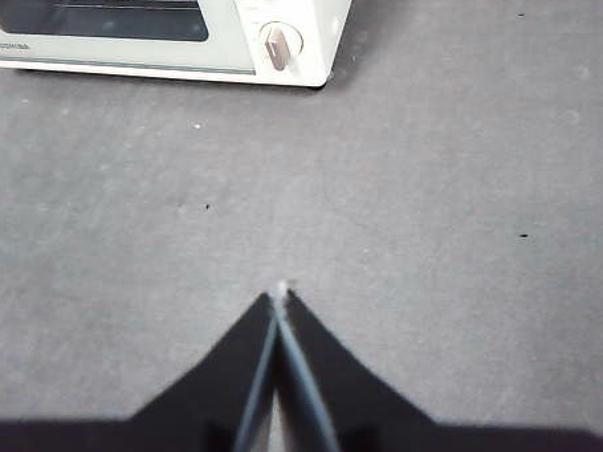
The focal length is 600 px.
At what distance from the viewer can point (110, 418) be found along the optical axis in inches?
16.50

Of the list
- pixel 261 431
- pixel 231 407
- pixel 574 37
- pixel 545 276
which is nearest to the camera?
pixel 231 407

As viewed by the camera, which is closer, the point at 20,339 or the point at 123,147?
the point at 20,339

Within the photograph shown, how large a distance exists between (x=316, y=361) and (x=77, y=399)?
0.382 metres

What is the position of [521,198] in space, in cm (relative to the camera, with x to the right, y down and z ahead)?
(16.7, -2.2, 46.1)

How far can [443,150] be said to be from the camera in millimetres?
496

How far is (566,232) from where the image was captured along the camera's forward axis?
0.441 meters

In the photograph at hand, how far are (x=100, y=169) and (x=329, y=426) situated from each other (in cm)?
50.4

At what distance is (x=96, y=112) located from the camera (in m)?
0.583

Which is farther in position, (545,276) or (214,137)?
(214,137)

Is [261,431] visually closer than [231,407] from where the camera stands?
No

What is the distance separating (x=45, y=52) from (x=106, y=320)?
287mm

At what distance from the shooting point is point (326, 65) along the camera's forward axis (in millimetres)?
509

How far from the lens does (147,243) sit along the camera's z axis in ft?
1.609

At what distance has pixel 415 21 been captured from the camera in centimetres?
58.3

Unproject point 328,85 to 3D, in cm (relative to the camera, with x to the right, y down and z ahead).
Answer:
(2.5, -13.2, 55.5)

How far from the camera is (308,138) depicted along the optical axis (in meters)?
0.524

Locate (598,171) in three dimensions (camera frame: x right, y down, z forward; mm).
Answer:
(226, -42, 463)

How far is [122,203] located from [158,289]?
9.6cm

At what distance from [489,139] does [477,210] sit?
7.0 cm

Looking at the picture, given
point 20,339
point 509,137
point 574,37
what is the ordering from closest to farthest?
1. point 20,339
2. point 509,137
3. point 574,37

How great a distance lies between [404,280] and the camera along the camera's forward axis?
440 millimetres

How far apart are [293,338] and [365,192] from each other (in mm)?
385
